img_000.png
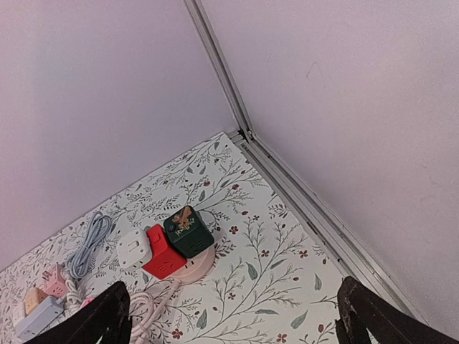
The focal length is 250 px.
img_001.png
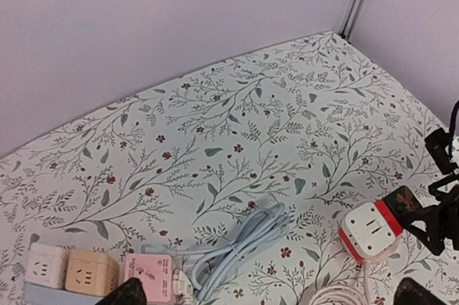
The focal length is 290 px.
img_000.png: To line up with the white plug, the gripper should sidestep left.
